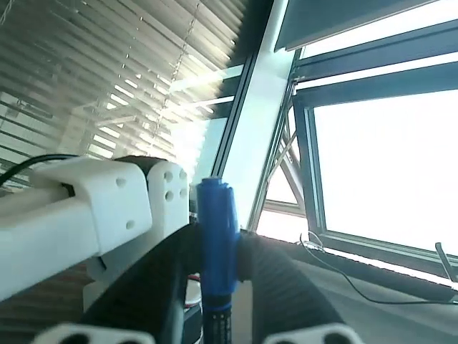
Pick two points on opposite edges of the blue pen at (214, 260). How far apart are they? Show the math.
True size ≈ 1.3 cm
Opposite edges: (201, 261), (236, 260)
Size in the image = √((236 − 201)² + (261 − 260)²) = 35 px
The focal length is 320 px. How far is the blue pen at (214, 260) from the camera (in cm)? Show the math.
Depth = focal length × true size ÷ size in the image = 320 × 1.3 ÷ 35 = 11.9 cm
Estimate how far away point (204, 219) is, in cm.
12.2
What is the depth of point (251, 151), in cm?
87.1
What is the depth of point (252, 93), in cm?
85.8
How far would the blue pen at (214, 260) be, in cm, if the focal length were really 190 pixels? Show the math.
Depth = focal length × true size ÷ size in the image = 190 × 1.3 ÷ 35 = 7.1 cm
